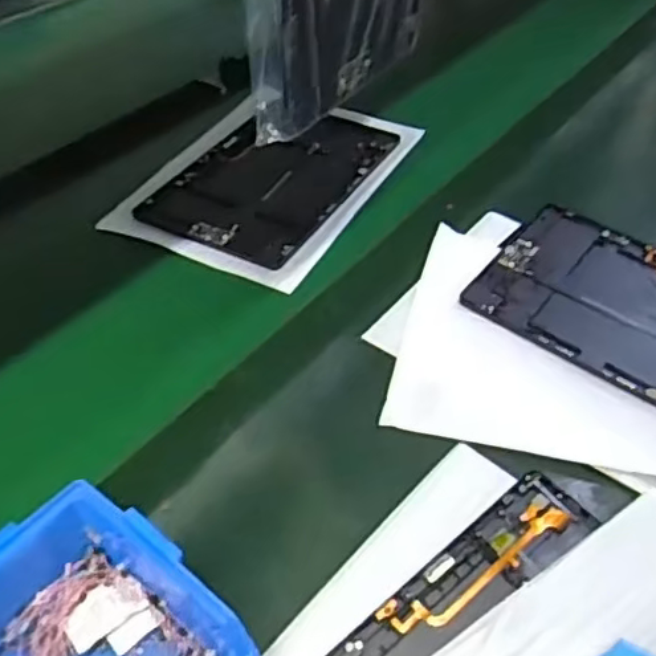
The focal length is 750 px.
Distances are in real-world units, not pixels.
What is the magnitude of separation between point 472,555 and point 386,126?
48.4cm

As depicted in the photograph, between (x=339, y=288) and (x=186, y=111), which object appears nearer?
(x=339, y=288)

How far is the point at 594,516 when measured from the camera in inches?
18.11

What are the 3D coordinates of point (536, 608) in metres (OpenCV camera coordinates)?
(0.118, 0.159, 0.424)

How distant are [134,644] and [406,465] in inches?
7.39

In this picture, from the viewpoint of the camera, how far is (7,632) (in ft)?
1.387

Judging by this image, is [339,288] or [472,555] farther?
[339,288]

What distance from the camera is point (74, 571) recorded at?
43.9 cm

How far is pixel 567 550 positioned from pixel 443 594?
83 millimetres

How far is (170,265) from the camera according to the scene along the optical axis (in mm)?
637

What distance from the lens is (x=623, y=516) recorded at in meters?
0.458

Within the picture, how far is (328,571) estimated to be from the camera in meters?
0.454

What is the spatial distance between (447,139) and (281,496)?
1.477 ft

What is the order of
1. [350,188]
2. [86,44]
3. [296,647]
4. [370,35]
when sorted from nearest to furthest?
[296,647]
[370,35]
[350,188]
[86,44]

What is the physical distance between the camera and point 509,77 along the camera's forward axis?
3.076 ft

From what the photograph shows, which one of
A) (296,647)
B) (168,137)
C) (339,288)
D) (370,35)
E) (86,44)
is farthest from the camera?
(86,44)

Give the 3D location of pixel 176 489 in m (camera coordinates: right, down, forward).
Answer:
(-0.091, 0.098, 0.476)

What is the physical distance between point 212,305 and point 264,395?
11.3 cm

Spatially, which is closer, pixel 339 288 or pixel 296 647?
pixel 296 647

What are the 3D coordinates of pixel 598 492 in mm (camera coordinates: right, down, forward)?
(172, 105, 469)

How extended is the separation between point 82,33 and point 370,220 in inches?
23.86

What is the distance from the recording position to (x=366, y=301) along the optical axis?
594mm

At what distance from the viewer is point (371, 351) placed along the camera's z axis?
557mm
